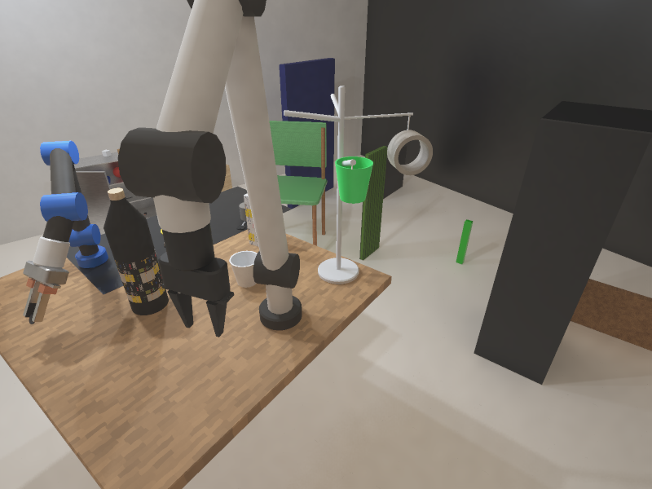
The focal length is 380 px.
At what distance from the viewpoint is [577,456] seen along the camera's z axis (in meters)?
1.474

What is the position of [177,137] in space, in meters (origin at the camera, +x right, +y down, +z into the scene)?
(-0.155, -0.111, 0.395)

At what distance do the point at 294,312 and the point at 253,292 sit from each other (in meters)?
0.174

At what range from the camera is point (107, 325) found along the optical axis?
0.903 metres

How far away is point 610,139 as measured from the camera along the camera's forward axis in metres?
1.227

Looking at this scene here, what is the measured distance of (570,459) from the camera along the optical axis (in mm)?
1466

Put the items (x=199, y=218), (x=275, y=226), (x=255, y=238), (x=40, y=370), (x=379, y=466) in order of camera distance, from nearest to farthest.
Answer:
(x=199, y=218), (x=275, y=226), (x=40, y=370), (x=255, y=238), (x=379, y=466)

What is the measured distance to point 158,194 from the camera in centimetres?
41.5

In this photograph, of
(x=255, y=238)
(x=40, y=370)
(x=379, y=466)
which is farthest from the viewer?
(x=379, y=466)

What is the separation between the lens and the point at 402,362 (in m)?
1.875

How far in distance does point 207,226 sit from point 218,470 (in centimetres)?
133.1

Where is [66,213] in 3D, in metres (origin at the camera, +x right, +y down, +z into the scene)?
(-0.542, -0.064, 0.794)

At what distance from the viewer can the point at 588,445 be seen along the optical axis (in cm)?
151.3

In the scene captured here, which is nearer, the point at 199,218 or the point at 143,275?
the point at 199,218

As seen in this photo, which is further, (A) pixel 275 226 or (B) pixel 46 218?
(B) pixel 46 218

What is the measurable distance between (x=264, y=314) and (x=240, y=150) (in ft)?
1.325

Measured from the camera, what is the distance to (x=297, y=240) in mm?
1240

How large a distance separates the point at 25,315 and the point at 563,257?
1687mm

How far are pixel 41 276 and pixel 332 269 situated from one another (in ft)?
2.203

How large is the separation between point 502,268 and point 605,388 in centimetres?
77.2

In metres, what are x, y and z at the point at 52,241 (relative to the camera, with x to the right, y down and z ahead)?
(-0.567, -0.006, 0.788)

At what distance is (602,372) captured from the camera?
1819 millimetres

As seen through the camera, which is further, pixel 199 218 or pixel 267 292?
pixel 267 292
